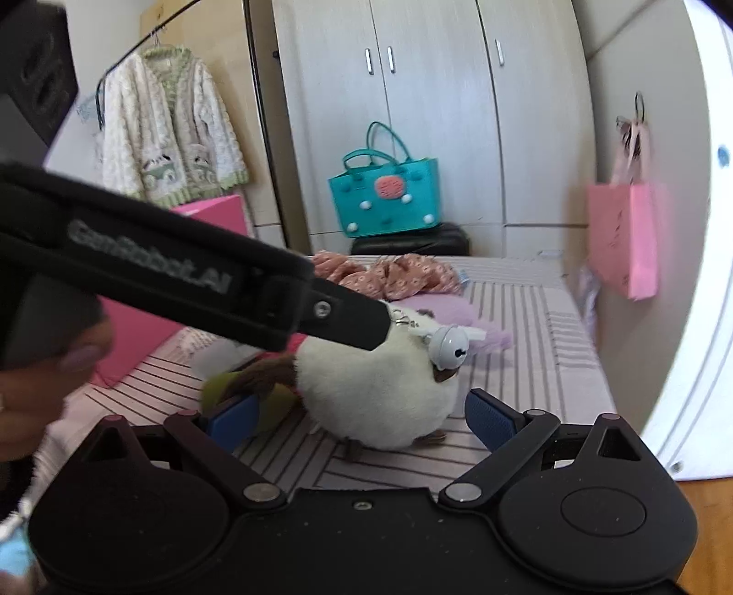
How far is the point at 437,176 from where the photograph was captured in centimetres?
101.1

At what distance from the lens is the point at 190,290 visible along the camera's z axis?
0.065 m

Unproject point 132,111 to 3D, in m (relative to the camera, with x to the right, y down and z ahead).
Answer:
(-0.750, -0.675, 0.770)

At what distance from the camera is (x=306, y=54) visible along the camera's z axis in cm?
91.1

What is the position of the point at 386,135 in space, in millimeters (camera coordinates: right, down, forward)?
(81, -604, 1007)

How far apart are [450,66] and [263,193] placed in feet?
2.909

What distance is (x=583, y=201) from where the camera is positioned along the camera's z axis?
938 millimetres

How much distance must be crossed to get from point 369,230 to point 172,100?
0.881m

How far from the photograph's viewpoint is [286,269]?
73 mm

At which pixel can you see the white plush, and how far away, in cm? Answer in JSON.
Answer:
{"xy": [380, 398], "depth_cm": 14.8}

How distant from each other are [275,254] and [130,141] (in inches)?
46.41

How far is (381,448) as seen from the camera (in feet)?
0.535

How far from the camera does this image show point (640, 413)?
0.624 meters

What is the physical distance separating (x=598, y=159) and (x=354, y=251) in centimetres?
89.6

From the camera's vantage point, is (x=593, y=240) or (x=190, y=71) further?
(x=190, y=71)

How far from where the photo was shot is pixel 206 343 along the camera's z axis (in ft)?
0.724

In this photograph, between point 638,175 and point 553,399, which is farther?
point 638,175

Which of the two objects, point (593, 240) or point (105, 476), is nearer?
point (105, 476)
